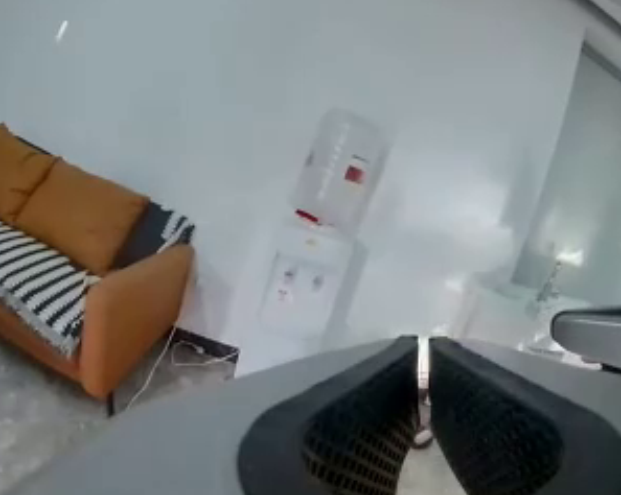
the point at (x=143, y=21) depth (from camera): 1.37 m
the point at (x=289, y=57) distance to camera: 1.38 m
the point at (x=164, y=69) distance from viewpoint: 1.42 m
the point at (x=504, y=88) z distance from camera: 1.35 m
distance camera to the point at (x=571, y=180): 1.53 m
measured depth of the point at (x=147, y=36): 1.39 m
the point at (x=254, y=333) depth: 1.33 m
